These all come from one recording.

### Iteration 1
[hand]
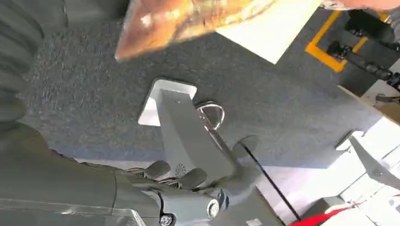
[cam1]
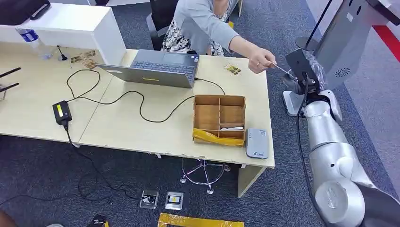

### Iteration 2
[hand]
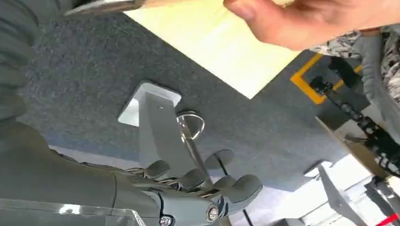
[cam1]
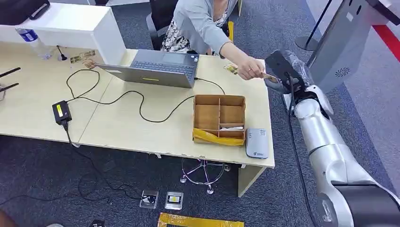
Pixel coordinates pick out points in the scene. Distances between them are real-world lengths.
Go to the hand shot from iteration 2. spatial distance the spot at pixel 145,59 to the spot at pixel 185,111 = 0.5 m
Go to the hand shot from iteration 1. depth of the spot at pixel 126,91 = 1.3 m
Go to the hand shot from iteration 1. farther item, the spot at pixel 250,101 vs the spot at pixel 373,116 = The spot at pixel 373,116
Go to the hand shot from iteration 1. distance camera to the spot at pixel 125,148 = 1.6 m
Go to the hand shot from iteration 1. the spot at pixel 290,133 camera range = 2.4 m
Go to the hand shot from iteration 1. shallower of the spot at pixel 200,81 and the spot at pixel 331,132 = The spot at pixel 200,81
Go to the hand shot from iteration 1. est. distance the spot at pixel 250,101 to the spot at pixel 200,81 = 0.5 m
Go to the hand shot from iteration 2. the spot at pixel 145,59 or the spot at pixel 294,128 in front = The spot at pixel 145,59
